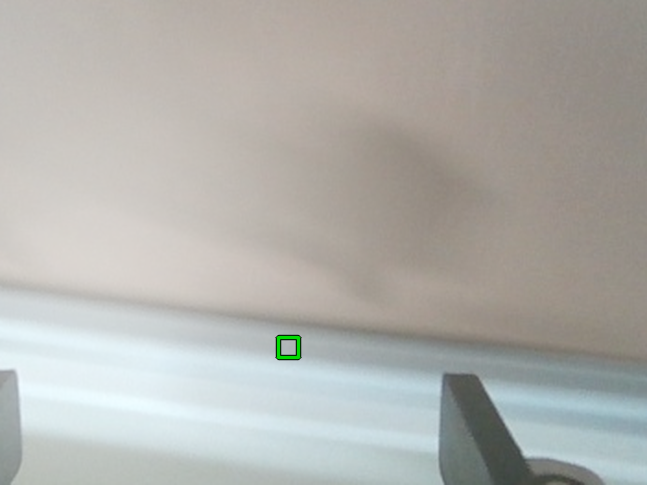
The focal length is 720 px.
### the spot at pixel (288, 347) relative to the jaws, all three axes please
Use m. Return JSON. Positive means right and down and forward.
{"right_m": 0.014, "down_m": -0.006, "forward_m": 0.026}

